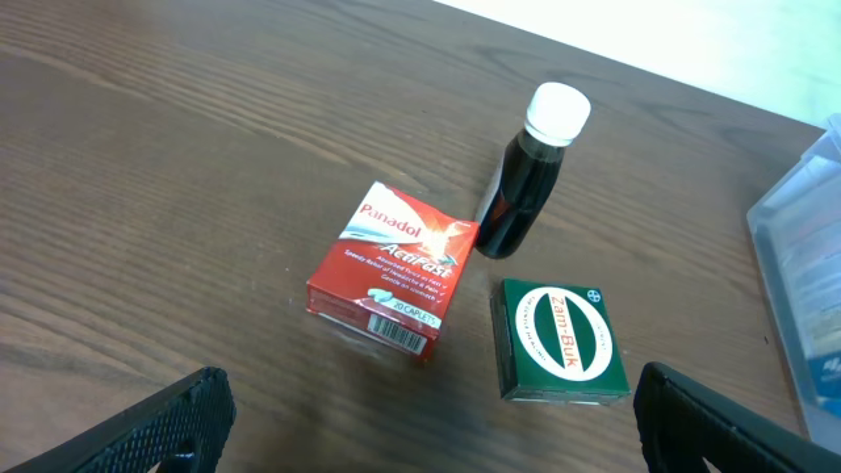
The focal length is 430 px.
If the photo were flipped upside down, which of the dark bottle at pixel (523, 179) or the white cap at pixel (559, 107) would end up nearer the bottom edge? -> the white cap
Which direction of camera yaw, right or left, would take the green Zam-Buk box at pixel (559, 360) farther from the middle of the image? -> left
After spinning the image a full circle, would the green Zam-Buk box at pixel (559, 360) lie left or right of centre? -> right
